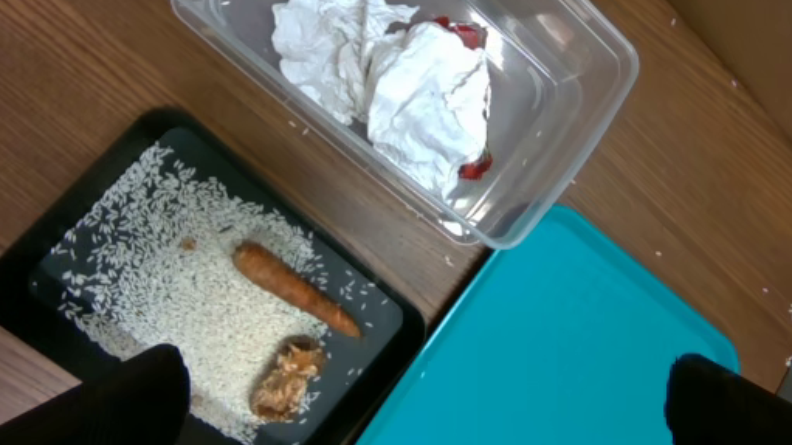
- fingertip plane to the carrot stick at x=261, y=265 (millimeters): 250
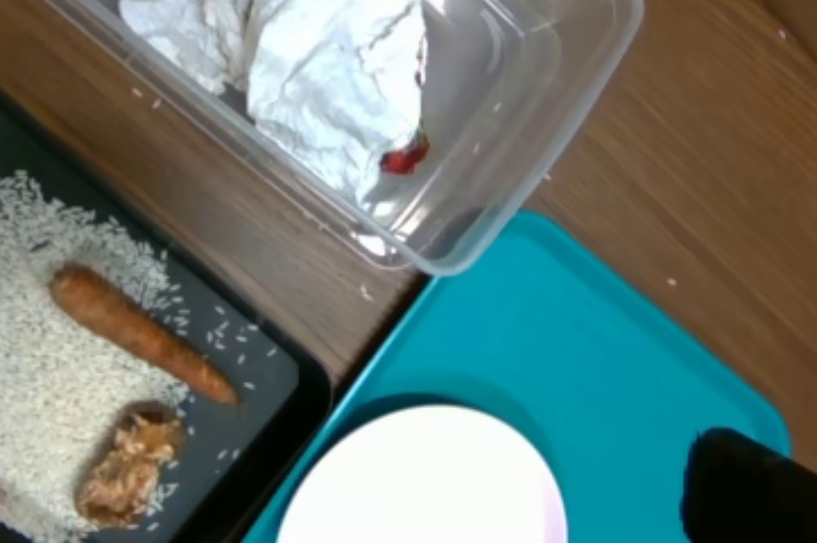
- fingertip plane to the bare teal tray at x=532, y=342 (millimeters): 315
